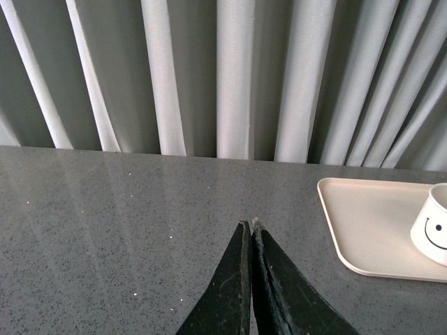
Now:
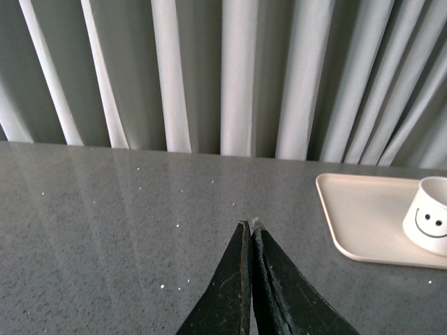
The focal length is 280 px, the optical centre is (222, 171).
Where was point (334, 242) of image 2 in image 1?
[337, 254]
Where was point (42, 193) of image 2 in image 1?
[27, 202]
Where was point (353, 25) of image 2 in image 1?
[356, 20]
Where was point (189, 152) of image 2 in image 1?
[184, 155]
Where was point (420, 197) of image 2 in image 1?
[430, 206]
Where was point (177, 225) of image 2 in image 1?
[171, 237]
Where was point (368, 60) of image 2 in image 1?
[373, 58]
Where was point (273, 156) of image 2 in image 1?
[272, 159]
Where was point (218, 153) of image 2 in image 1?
[214, 156]
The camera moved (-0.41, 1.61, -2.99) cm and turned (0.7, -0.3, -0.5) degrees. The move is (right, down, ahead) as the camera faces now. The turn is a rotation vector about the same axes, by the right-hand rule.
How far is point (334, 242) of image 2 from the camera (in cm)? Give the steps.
In image 1: (337, 254)
Lens distortion: small
Without the rotation = (337, 254) rotated by (-0.7, 0.3, 0.5) degrees = (338, 259)
Shift in y = 259 − 242 = 17 px
Pixels from centre = 259 − 171 = 88 px
Depth = (focal length × move down − pixels from centre × move ahead) / shift = (280 × 1.61 − 88 × (-2.99)) / 17 = (450.8 − (-263.12)) / 17 = 713.92 / 17 = 42.0 cm
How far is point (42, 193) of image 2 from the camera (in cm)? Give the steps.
In image 1: (27, 202)
Lens distortion: small
Without the rotation = (27, 202) rotated by (-0.7, 0.3, 0.5) degrees = (29, 204)
Shift in x = 29 − 42 = -13 px
Pixels from centre = 29 − 222 = -193 px
Depth = (focal length × move right − pixels from centre × move ahead) / shift = (280 × (-0.41) − (-193) × (-2.99)) / (-13) = (-114.8 − 577.07) / (-13) = -691.87 / (-13) = 53.2 cm
